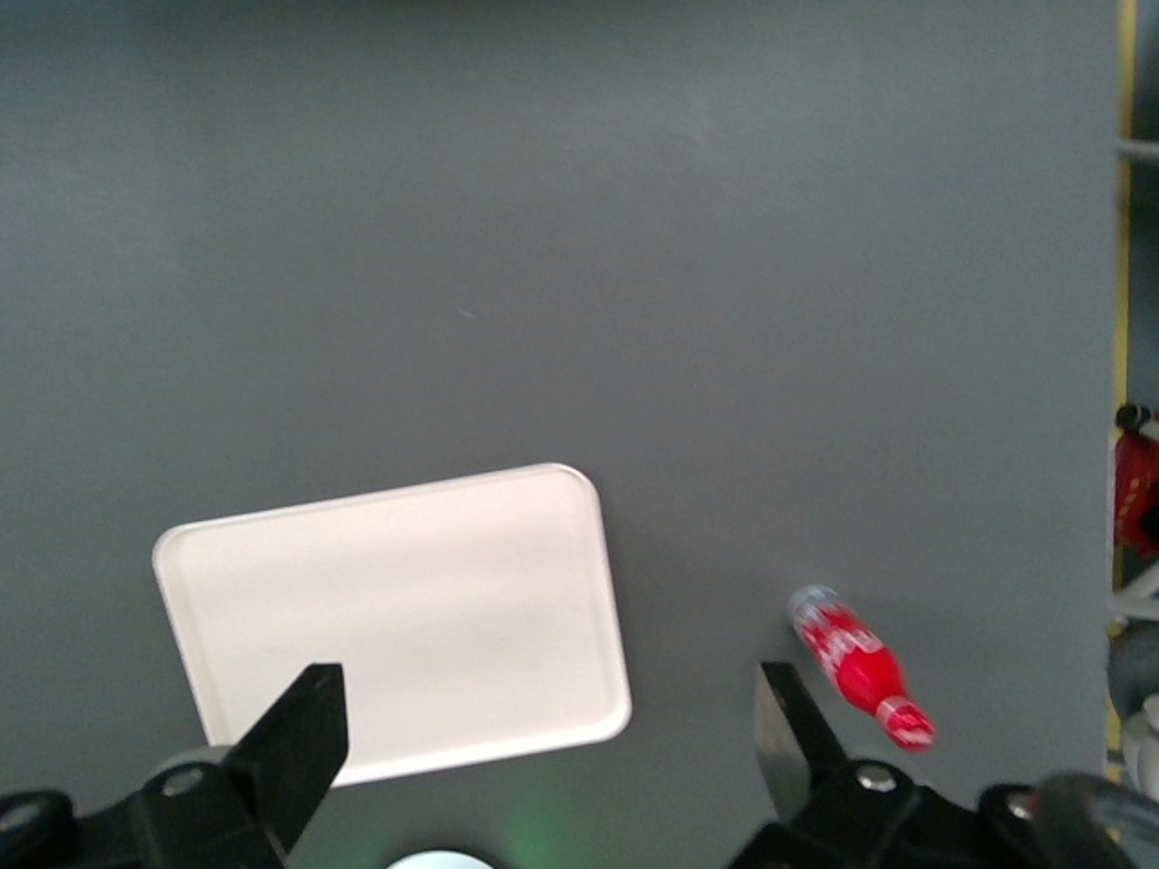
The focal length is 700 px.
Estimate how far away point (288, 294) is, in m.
0.562
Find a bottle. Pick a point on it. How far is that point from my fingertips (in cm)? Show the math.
Where the fingertips would meet: pixel (544, 675), depth ≈ 15.5 cm
Bottle: pixel (855, 659), depth ≈ 54.7 cm
Ahead = object depth − fingertip depth = 54.7 − 15.5 = 39.2 cm
Right of the fingertips ≈ 22.1 cm
Down from the fingertips ≈ 12.4 cm
Total distance = √(ahead² + right² + down²) = √(39.2² + 22.1² + 12.4²) = 46.7 cm
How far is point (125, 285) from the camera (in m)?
0.551
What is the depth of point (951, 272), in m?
0.595
